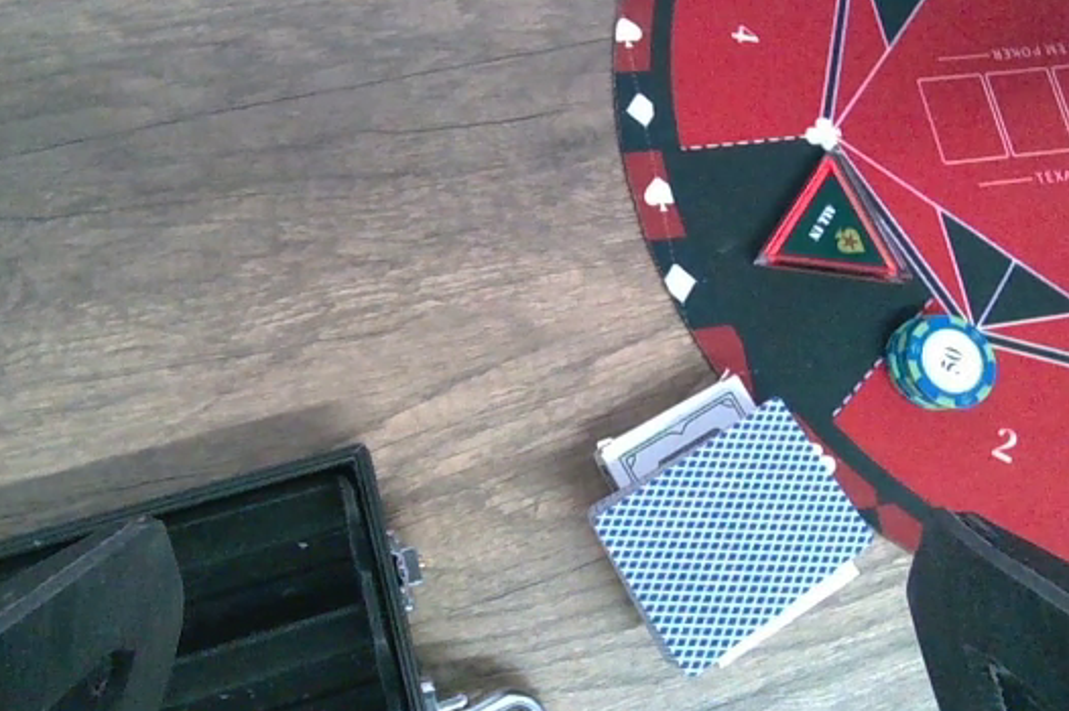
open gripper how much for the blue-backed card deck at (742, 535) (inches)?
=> Approximately 3.4 inches.
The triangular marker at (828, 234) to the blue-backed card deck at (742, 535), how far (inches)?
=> approx 5.7 inches
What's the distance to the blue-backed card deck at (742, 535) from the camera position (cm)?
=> It's about 28.5 centimeters away.
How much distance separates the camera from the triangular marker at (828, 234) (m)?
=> That's 0.358 meters.
